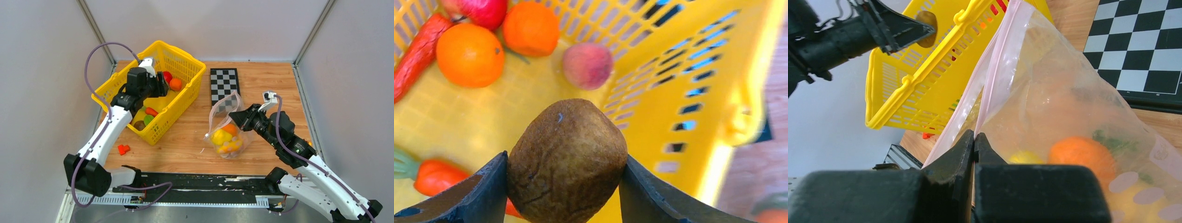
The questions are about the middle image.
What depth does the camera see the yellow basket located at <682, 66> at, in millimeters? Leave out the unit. 262
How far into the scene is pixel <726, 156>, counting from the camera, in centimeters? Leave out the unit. 17.6
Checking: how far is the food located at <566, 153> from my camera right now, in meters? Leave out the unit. 0.113
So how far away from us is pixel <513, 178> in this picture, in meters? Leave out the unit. 0.122
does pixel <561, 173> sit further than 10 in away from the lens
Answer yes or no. No
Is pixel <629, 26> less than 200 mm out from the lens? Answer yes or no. No
